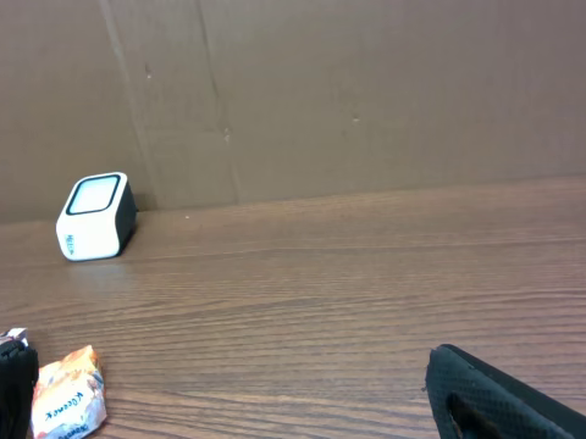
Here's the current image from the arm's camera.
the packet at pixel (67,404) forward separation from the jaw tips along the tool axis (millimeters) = 138
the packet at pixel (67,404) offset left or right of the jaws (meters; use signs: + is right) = -0.130
